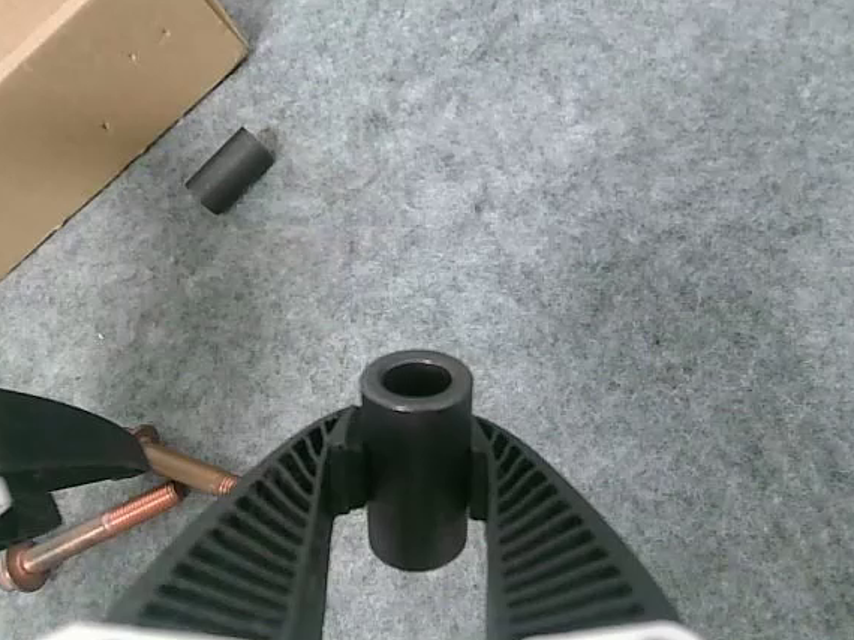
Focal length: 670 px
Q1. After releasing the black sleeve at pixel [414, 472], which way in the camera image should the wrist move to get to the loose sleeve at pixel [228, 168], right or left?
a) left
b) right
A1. a

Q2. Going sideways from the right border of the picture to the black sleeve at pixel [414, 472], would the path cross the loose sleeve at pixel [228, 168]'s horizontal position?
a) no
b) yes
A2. a

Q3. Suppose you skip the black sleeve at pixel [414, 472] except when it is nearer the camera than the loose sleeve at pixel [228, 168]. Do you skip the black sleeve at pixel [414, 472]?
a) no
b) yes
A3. a

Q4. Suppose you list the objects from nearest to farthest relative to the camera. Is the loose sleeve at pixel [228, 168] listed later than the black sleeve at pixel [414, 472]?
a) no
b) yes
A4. b

